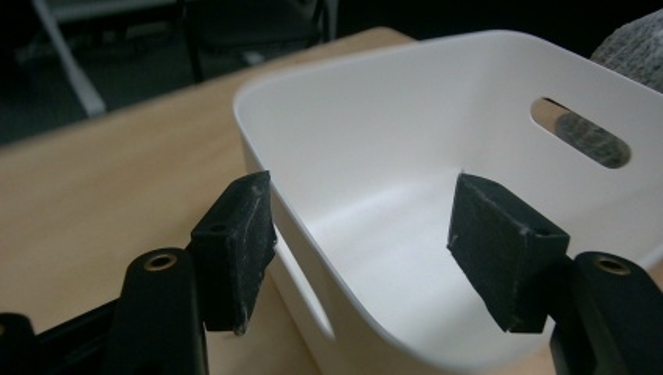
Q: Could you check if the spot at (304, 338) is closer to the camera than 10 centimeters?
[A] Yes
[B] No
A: B
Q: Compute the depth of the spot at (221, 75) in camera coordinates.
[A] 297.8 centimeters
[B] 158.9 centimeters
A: B
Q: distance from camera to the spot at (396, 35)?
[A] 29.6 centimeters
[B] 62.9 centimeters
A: B
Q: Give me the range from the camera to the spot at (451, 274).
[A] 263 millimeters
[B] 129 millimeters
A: A
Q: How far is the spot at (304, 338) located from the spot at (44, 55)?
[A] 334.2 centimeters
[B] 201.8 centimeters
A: B
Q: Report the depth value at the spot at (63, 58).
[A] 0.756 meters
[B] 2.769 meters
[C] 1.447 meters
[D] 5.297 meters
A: C
